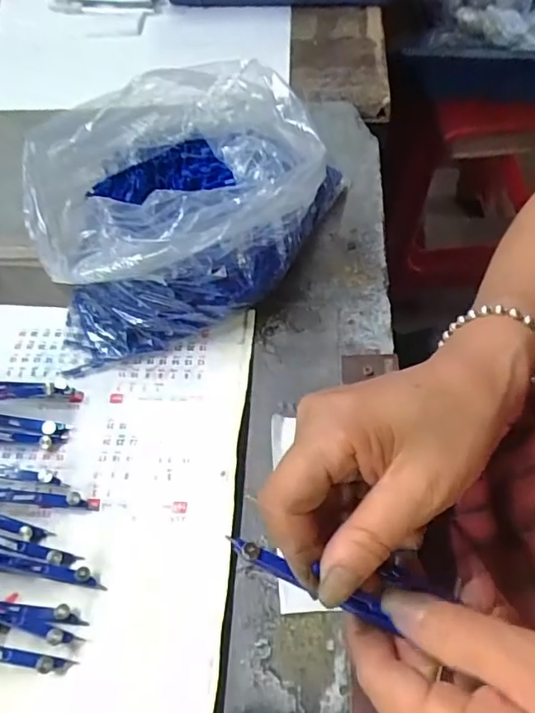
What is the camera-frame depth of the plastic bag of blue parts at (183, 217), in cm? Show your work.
Opposite edges: (42, 264), (318, 134)
Physical size across the line of sight ~ 21.6 cm
Apparent size = sqrt((318 - 42)**2 + (264 - 134)**2) = 305 px
Focal length ~ 550 px
Distance from the camera = focal length * physical size / apparent size = 550 * 21.6 / 305 = 39.0 cm
